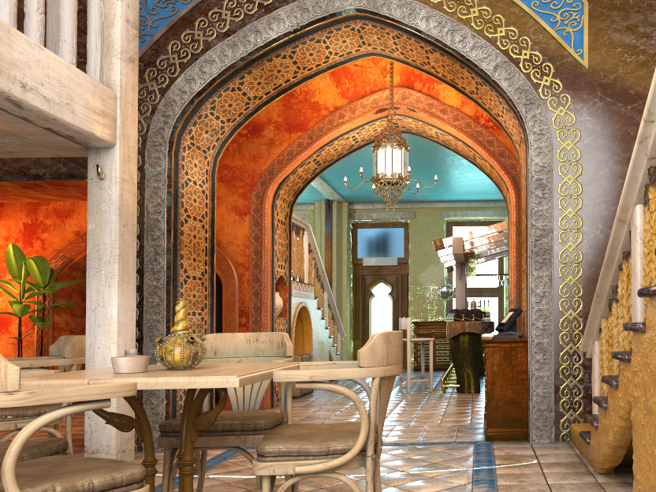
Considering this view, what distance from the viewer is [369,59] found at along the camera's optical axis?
1001cm

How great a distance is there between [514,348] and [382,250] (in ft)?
38.3

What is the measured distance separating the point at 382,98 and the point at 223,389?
7.55 meters

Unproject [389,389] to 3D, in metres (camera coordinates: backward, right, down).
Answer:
(-3.35, 0.31, 0.72)

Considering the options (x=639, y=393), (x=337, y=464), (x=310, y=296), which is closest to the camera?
(x=337, y=464)

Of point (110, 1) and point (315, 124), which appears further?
point (315, 124)

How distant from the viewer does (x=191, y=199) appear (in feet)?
25.7

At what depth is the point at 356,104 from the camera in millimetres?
10301

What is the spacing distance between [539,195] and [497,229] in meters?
4.56

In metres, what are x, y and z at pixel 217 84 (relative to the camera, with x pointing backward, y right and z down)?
(-7.47, -1.10, -1.62)

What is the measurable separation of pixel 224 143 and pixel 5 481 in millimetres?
6317

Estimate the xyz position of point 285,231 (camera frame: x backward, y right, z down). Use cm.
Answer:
(-1128, -65, -22)

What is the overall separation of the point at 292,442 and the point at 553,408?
3.89m

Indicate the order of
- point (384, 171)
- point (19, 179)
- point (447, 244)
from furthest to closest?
point (447, 244)
point (384, 171)
point (19, 179)

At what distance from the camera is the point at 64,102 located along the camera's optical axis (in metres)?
4.63

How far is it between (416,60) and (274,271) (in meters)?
4.14

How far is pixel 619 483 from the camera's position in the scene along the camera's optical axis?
4435 millimetres

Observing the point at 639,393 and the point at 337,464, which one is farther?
the point at 639,393

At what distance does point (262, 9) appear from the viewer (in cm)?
741

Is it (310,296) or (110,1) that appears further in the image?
(310,296)

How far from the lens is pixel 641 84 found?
21.2 ft

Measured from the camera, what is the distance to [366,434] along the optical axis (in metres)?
3.11

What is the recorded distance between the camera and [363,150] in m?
12.8
